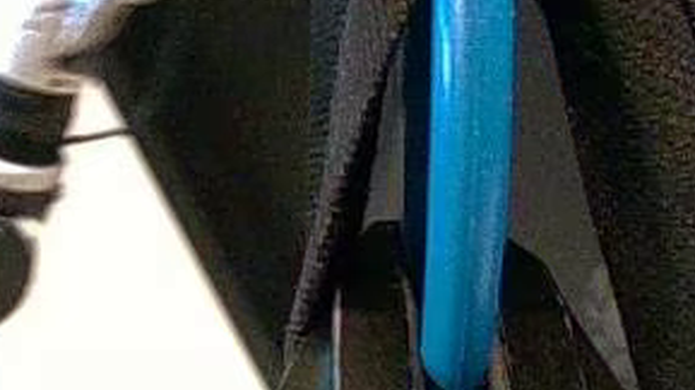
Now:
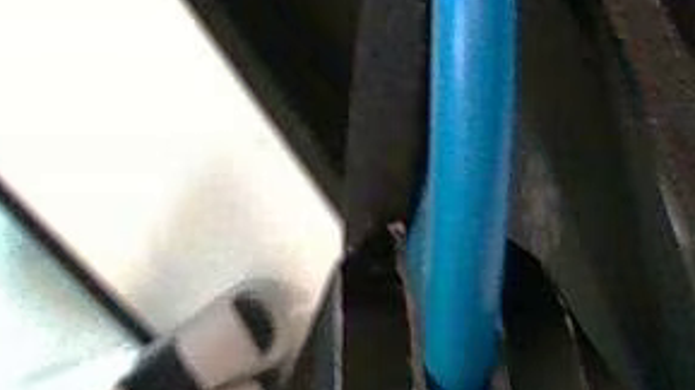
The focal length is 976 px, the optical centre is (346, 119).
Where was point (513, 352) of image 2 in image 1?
on the gripper
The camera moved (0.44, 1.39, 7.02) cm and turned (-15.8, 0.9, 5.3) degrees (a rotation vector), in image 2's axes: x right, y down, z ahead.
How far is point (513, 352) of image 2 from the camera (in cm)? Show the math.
Same point in image 1: it moves with the camera, so can't triangulate
Depth by eye ≈ 7.6 cm
